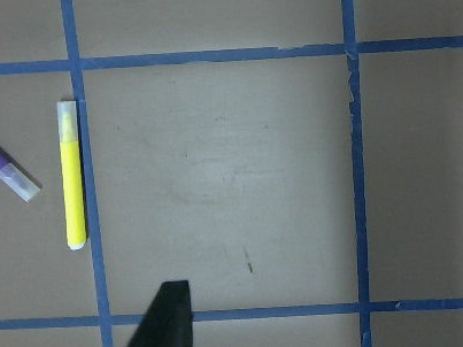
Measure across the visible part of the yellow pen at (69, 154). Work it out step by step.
Real size ≈ 13.3 cm
Edges: (66, 101), (77, 249)
Size in the image = sqrt((77 - 66)^2 + (249 - 101)^2) = 148 px
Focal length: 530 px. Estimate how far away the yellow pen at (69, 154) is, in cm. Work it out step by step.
Distance = focal length * real size / size in the image = 530 * 13.3 / 148 = 47.6 cm
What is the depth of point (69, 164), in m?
0.46
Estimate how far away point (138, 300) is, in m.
0.49
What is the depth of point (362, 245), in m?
0.48
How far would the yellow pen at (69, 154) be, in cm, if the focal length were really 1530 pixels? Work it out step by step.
Distance = focal length * real size / size in the image = 1530 * 13.3 / 148 = 137.5 cm
